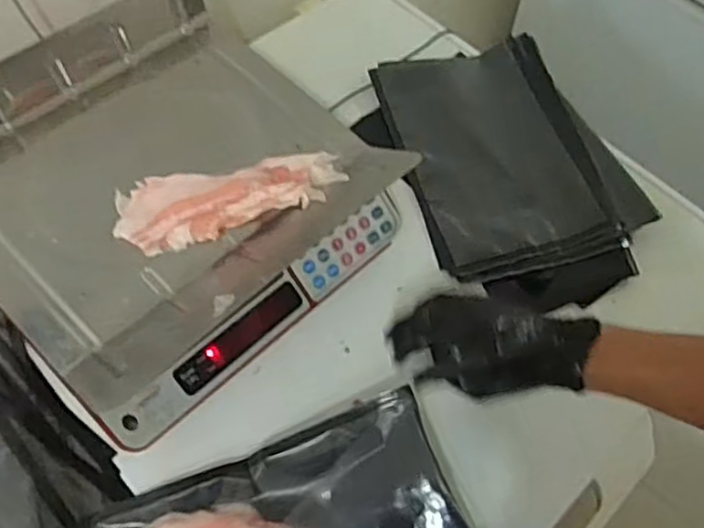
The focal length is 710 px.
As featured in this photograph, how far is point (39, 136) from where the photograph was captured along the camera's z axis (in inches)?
27.75

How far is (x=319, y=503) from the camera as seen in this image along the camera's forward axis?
2.015 ft

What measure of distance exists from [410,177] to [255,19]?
0.330 metres

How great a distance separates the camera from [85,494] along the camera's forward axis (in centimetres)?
61.3

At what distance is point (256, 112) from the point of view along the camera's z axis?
72.7cm

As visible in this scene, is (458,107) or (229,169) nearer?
(229,169)

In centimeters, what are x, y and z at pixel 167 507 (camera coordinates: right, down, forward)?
(-15.7, 20.9, 61.6)

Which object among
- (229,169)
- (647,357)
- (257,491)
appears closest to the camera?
(647,357)

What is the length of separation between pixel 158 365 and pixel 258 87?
0.310m

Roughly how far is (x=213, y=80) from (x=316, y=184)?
0.175 m

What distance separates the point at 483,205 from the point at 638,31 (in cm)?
69.7

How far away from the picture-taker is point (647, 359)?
1.735ft

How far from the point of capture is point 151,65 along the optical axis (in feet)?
2.499

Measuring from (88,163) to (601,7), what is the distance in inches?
39.44

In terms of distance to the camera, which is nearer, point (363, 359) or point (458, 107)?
point (363, 359)

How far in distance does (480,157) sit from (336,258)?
0.775 feet

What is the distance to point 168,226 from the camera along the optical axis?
0.636 metres

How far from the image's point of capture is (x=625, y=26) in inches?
50.08

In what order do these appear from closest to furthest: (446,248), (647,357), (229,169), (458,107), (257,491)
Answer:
(647,357) → (257,491) → (229,169) → (446,248) → (458,107)

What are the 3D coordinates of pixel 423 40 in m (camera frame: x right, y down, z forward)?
(0.095, -0.292, 0.925)

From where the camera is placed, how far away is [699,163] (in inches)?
51.60

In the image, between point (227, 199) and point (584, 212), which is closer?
point (227, 199)

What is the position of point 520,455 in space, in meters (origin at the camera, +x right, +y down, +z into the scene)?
(0.161, 0.182, 0.662)
